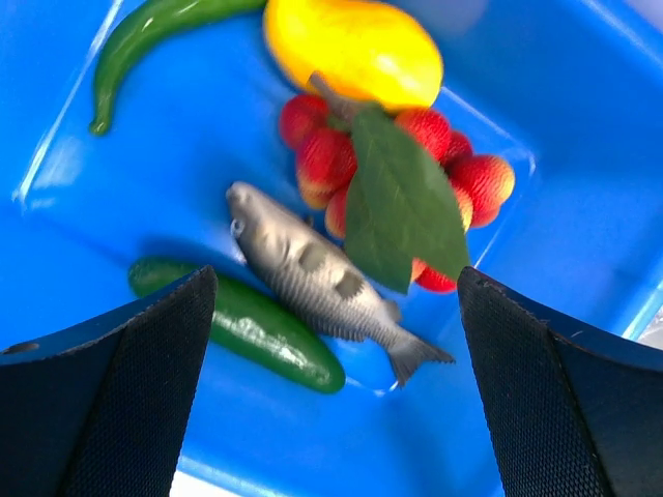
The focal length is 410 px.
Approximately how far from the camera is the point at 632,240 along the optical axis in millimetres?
237

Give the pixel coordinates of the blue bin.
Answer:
(539,104)

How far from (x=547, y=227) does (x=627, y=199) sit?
5.3 centimetres

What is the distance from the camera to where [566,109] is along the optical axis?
0.257m

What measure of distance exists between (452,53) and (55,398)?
283 mm

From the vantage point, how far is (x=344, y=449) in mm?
270

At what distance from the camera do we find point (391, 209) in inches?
7.41

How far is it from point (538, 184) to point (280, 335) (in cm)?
22.9

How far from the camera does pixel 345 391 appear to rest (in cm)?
32.1

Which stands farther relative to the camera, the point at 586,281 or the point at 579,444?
the point at 586,281

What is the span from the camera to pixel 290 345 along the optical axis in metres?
0.281

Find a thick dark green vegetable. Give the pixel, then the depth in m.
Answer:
(249,321), 0.273 m

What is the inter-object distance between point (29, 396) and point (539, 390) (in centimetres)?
9.5

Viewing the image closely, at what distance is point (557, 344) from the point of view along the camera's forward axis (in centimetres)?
8.0

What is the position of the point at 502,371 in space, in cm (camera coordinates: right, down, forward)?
(4.7, 3.8, 10.6)

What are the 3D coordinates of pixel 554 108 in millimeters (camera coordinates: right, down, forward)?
(149, -80, 262)

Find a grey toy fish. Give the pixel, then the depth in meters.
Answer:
[311, 274], 0.272 meters

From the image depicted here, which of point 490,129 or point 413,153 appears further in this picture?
point 490,129

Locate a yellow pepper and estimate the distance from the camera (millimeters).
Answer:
[352,48], 242 millimeters

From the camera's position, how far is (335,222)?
0.829 feet

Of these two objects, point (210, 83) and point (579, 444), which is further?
point (210, 83)

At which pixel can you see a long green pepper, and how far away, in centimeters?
[144, 36], 25.9 centimeters
